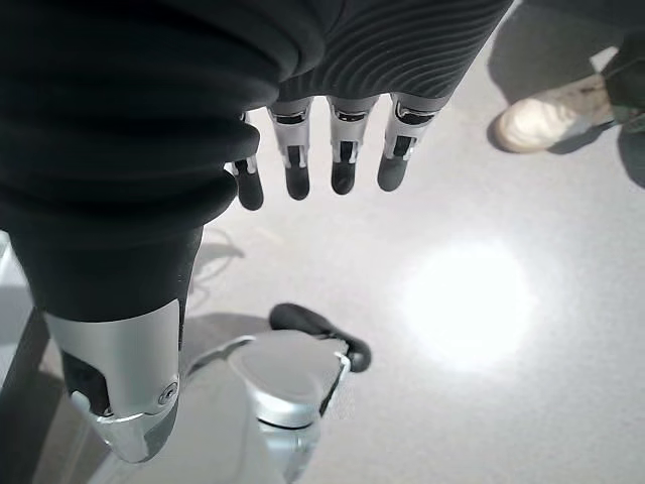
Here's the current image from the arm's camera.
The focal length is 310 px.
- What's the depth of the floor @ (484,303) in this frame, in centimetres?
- It's roughly 50.2 centimetres from the lens.
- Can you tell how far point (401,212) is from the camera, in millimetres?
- I'd estimate 523 millimetres.
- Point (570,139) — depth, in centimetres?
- 50.8 centimetres from the camera.
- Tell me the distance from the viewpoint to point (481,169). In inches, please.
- About 20.4 inches from the camera.
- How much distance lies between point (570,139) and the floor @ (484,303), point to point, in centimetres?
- ~30.9 centimetres
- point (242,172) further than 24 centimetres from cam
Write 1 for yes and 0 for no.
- 0
